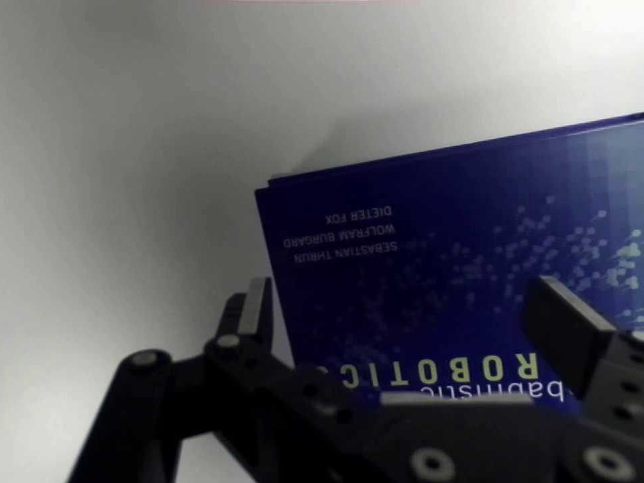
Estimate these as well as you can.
For this image, determine the depth of the blue book at [455, 235]. In centimetres, please. Number only.
Answer: 24.1
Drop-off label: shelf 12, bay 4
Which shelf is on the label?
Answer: Shelf 12
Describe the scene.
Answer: A dark blue book lies on a plain pale surface, appearing upside down to the camera. Its cover has printed text and a pattern of light dots. Black gripper fingers reach in from the bottom of the view.
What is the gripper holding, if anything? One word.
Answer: Nothing
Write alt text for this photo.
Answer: A black robot gripper is positioned over a dark blue robotics book on a pale surface.
Would you say the spot at pixel [304, 252] sits under 10 centimeters away from the camera? (yes/no)
Answer: No.
